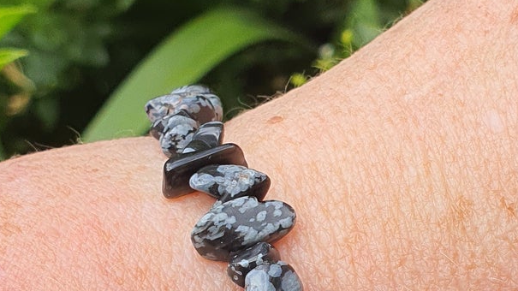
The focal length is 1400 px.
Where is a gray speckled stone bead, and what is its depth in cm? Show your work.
Pixel: (240, 225)
Opposite edges: (193, 240), (296, 211)
Size in pixels = sqrt((296 - 193)^2 + (240 - 211)^2) = 107 px
Actual size: about 1.3 cm
Distance from the camera = focal length * actual size / size in pixels = 1400 * 1.3 / 107 = 17.0 cm
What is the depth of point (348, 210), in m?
0.186
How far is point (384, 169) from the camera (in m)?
0.186
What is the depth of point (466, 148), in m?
0.183
